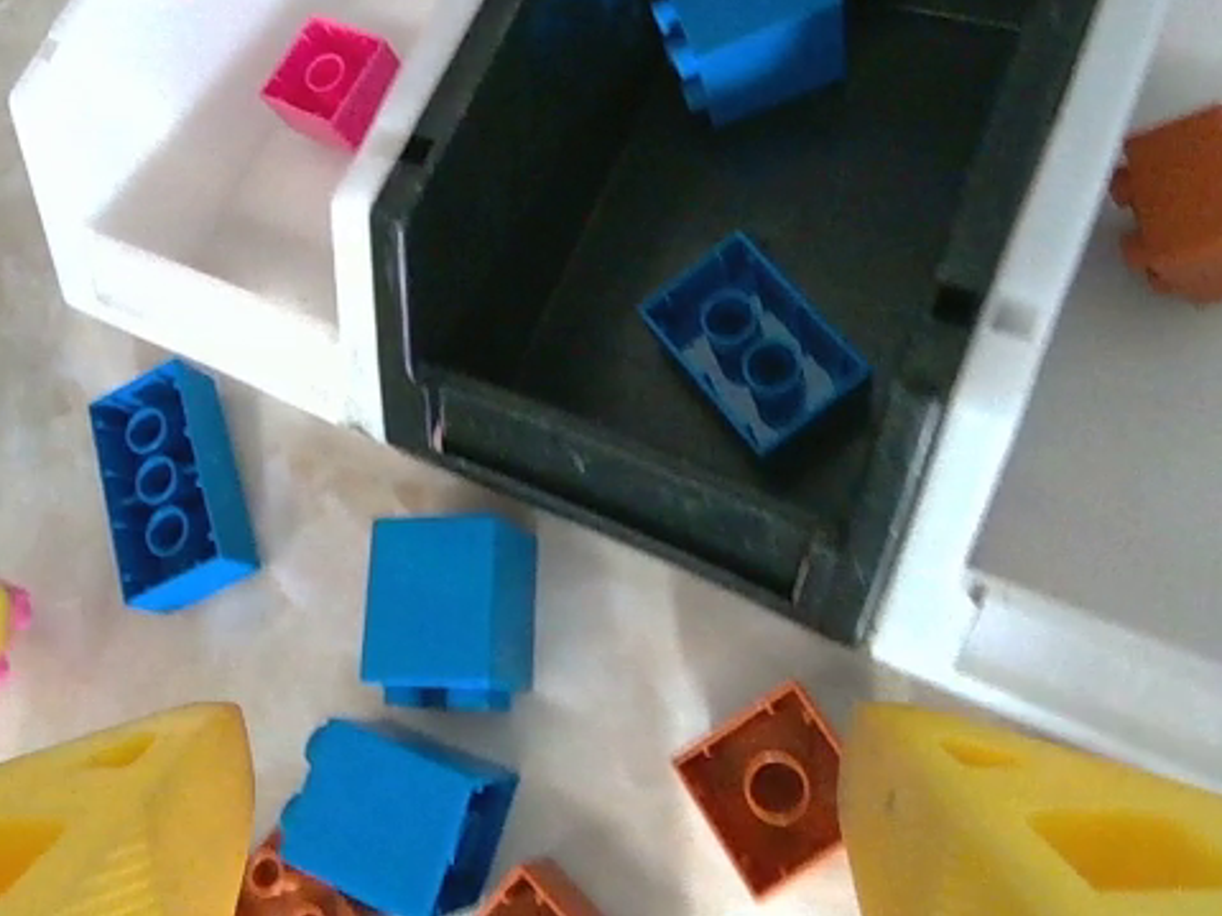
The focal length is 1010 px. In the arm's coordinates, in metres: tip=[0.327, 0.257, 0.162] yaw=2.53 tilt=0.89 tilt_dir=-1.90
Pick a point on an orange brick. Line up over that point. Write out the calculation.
Orange brick: pixel (758, 774)
Spot straight below the gripper: (745, 773)
Offset right in the picture ≈ 0.003 m
Offset up in the picture ≈ 0.000 m
Picture right, in the arm's axes = (cos(yaw), sin(yaw)) = (cos(2.53), sin(2.53)) = (-0.819, 0.574)
Picture up, in the arm's axes = (-sin(yaw), cos(yaw)) = (-0.574, -0.819)
Move = offset right × picture right + offset up × picture up = 0.003 × (-0.819, 0.574) + 0.000 × (-0.574, -0.819) = (-0.002, 0.002) m
Target = tip + move = (0.327, 0.257) + (-0.002, 0.002) = (0.325, 0.259) m
Distance to move = √((-0.002)² + 0.002²) = 0.003 m
Lined up before moving (within 0.02 m)? 0.003 < 0.02, so yes
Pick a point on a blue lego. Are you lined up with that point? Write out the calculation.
Blue lego: pixel (748, 19)
Spot straight below the gripper: (745, 773)
Offset right in the picture ≈ 0.018 m
Offset up in the picture ≈ 0.176 m
Picture right, in the arm's axes = (cos(yaw), sin(yaw)) = (cos(2.53), sin(2.53)) = (-0.819, 0.574)
Picture up, in the arm's axes = (-sin(yaw), cos(yaw)) = (-0.574, -0.819)
Move = offset right × picture right + offset up × picture up = 0.018 × (-0.819, 0.574) + 0.176 × (-0.574, -0.819) = (-0.116, -0.134) m
Target = tip + move = (0.327, 0.257) + (-0.116, -0.134) = (0.211, 0.123) m
Distance to move = √((-0.116)² + (-0.134)²) = 0.177 m
Lined up (within 0.02 m)? 0.177 ≥ 0.02, so no
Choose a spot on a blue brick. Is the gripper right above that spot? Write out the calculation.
Blue brick: pixel (174, 498)
Spot straight below the gripper: (745, 773)
Offset right in the picture ≈ -0.150 m
Offset up in the picture ≈ 0.071 m
Picture right, in the arm's axes = (cos(yaw), sin(yaw)) = (cos(2.53), sin(2.53)) = (-0.819, 0.574)
Picture up, in the arm's axes = (-sin(yaw), cos(yaw)) = (-0.574, -0.819)
Move = offset right × picture right + offset up × picture up = -0.150 × (-0.819, 0.574) + 0.071 × (-0.574, -0.819) = (0.082, -0.144) m
Target = tip + move = (0.327, 0.257) + (0.082, -0.144) = (0.409, 0.113) m
Distance to move = √(0.082² + (-0.144)²) = 0.166 m
Lined up (within 0.02 m)? 0.166 ≥ 0.02, so no
